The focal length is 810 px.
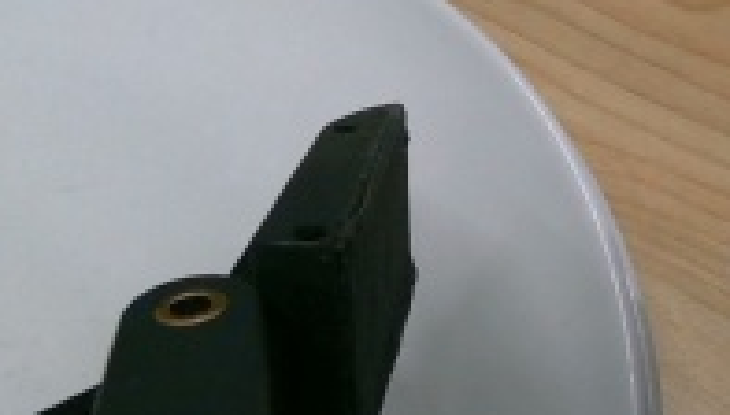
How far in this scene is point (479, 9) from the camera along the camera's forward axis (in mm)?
181

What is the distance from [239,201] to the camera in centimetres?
14.2

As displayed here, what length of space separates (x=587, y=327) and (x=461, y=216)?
0.030 meters

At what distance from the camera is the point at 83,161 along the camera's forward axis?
0.492 ft

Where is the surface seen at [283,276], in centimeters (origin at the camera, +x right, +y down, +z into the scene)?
(-0.7, 0.6, 7.2)

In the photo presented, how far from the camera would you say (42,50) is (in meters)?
0.163

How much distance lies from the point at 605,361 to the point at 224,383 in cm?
6.1

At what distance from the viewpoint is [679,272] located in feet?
0.450

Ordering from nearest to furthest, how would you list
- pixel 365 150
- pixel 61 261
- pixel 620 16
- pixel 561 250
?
pixel 365 150, pixel 561 250, pixel 61 261, pixel 620 16

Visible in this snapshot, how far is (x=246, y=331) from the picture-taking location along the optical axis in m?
0.067

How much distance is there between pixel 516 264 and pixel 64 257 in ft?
0.236

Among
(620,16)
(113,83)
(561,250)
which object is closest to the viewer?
(561,250)

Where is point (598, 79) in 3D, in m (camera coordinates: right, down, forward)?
(0.050, -0.027, 0.166)

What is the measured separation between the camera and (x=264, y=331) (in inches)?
2.70

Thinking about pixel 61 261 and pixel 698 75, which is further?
pixel 698 75

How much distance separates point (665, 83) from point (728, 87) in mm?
14

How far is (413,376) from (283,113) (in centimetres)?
5.6

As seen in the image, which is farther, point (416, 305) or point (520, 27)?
point (520, 27)

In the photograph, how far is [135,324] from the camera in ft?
0.230

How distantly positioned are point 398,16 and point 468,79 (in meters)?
0.021

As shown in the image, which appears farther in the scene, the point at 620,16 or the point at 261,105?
the point at 620,16

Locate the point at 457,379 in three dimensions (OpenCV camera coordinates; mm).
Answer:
(14, 25, 118)

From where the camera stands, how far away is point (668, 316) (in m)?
0.132
